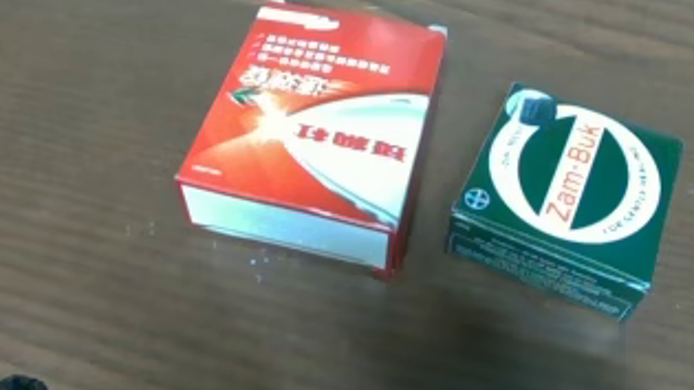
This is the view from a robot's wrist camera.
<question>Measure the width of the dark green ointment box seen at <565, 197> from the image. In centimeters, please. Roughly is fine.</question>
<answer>About 6 centimeters, judging by the image.</answer>
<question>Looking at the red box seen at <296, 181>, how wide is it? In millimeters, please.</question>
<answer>70 millimeters</answer>
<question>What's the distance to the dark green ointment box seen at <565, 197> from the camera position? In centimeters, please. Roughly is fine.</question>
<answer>23 centimeters, roughly.</answer>
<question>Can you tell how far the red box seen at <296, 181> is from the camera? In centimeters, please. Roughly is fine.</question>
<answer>I'd say 22 centimeters.</answer>
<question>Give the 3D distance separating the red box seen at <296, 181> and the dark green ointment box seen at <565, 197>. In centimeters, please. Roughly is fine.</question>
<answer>That's roughly 8 centimeters.</answer>
